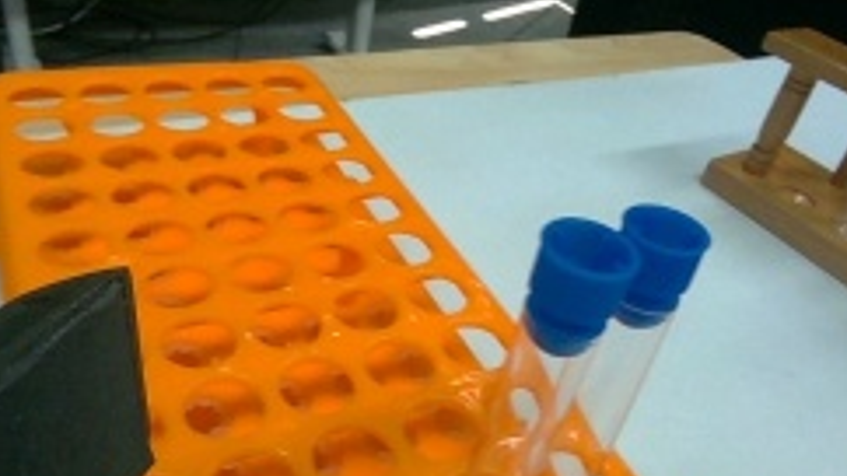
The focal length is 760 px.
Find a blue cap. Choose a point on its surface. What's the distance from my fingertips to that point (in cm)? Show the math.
Where the fingertips would meet: pixel (509, 320), depth ≈ 11.4 cm
Blue cap: pixel (586, 267), depth ≈ 12.6 cm
Forward = object depth - fingertip depth = 12.6 - 11.4 = 1.2 cm
Right of the fingertips ≈ 1.4 cm
Down from the fingertips ≈ -0.8 cm
Straight-line distance = √(forward² + right² + down²) = √(1.2² + 1.4² + (-0.8)²) = 2.0 cm
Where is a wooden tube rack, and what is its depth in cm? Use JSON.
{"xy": [775, 187], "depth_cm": 38.9}
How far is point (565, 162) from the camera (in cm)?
40.0
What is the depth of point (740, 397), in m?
0.282
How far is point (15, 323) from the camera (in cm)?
7.1
